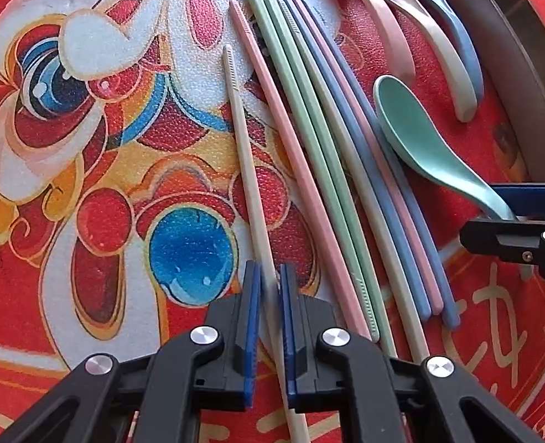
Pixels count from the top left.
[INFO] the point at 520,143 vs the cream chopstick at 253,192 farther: point at 520,143
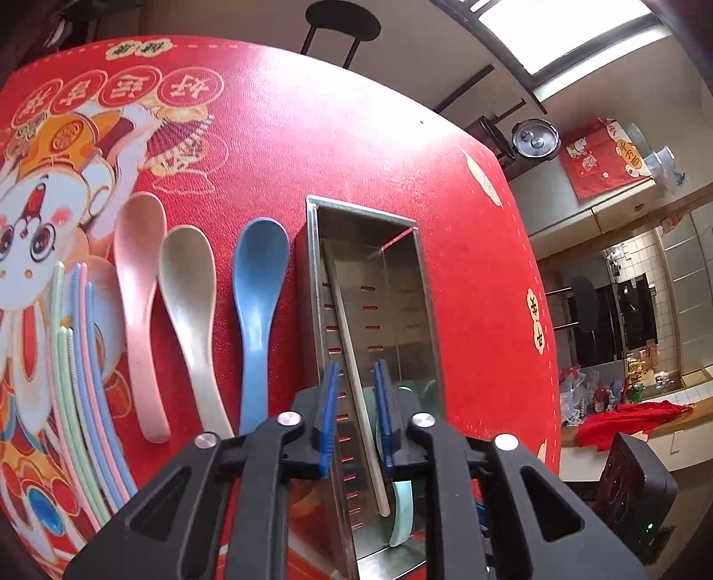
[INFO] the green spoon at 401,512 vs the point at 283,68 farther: point at 283,68
